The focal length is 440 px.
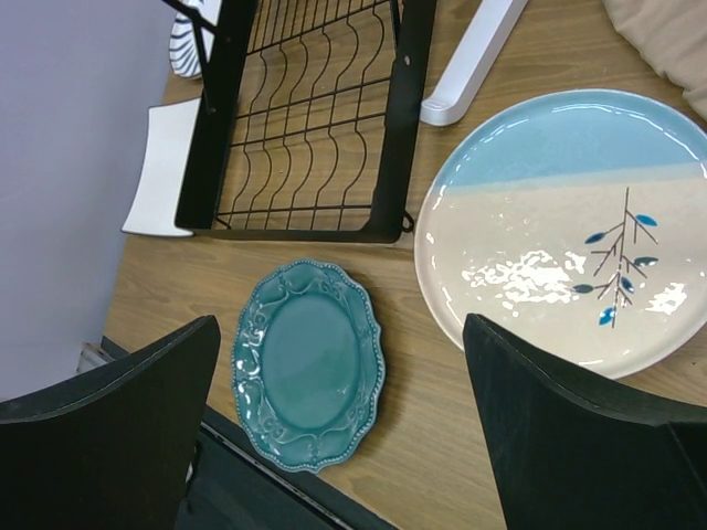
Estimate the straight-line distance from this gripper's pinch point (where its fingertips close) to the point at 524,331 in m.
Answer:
0.204

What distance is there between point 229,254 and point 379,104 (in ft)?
0.886

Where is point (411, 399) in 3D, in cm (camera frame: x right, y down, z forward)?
(4.7, 11.2, 36.9)

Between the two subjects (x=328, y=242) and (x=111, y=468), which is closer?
(x=111, y=468)

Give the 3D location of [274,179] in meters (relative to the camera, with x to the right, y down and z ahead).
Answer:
(-0.093, -0.100, 0.494)

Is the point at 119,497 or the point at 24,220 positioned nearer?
the point at 119,497

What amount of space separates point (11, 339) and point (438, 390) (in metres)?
0.693

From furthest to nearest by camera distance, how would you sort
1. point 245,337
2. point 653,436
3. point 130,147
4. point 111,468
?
point 130,147 → point 245,337 → point 111,468 → point 653,436

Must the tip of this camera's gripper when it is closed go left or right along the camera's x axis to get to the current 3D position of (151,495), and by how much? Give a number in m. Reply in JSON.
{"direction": "left", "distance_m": 0.041}

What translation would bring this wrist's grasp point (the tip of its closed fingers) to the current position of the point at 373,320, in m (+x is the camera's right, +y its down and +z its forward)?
(0.021, 0.027, 0.228)

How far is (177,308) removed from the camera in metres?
0.608

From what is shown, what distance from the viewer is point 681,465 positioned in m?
0.051

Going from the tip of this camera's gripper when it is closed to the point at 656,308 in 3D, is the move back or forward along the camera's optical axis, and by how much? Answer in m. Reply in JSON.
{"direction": "forward", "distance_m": 0.111}

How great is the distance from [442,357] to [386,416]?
0.249 ft

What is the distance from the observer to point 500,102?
364 millimetres

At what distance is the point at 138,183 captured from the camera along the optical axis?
2.529ft

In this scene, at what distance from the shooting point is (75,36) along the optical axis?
2.195 feet

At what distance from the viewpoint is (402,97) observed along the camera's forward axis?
1.186ft

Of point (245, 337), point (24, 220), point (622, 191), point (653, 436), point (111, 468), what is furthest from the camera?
point (24, 220)

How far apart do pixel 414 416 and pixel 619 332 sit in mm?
172

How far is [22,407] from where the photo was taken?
0.074 m

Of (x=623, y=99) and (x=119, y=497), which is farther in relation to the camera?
(x=623, y=99)

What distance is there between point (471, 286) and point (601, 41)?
20.9 cm

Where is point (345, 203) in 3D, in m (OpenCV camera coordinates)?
(-0.011, -0.062, 0.423)

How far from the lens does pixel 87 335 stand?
0.768m

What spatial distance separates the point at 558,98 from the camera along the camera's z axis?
1.037ft
